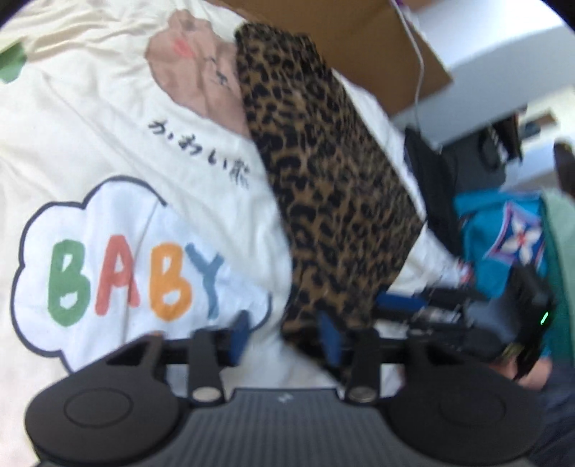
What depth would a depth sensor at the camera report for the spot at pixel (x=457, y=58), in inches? 14.8
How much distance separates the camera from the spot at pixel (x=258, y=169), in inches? 9.3
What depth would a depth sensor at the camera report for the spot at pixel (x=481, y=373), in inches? 2.2
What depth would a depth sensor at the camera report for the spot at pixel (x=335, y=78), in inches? 14.2
